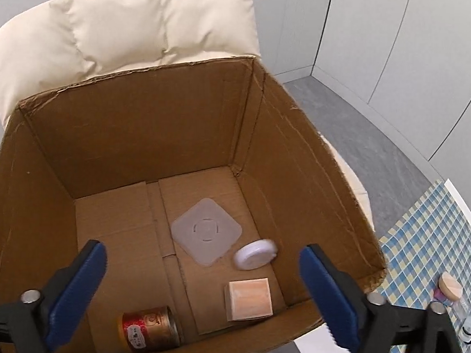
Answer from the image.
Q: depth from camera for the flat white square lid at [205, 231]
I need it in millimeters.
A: Roughly 350 millimeters from the viewpoint.
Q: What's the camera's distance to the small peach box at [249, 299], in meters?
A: The depth is 0.278 meters.
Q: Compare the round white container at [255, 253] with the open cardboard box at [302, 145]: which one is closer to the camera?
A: The closer one is the open cardboard box.
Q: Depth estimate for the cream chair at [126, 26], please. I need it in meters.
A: It's about 0.377 meters away.
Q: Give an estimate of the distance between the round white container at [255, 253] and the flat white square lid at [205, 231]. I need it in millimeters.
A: About 78 millimeters.
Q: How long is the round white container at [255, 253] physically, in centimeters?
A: About 6.2 centimeters.
